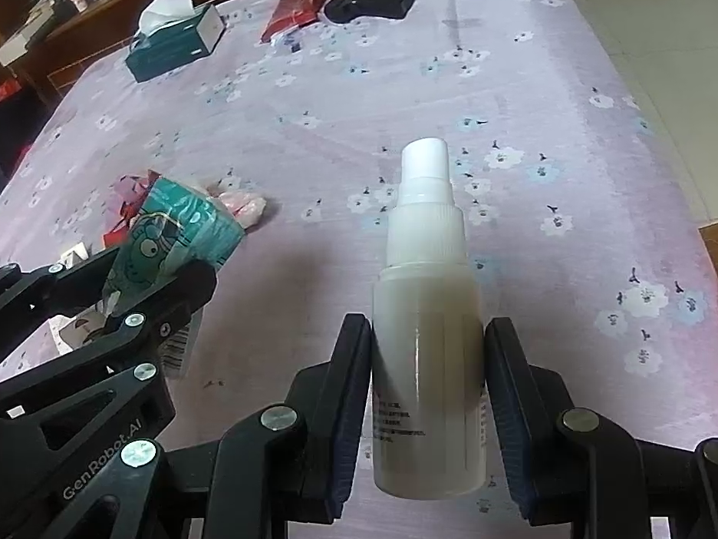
### Distance of the white spray bottle from the lens? (Unit: cm) Reply in plain English.
11.0 cm from the camera.

### Not the length, the width: how wide is the white spray bottle? (Unit: cm) Reply in plain English.
Probably around 2.7 cm.

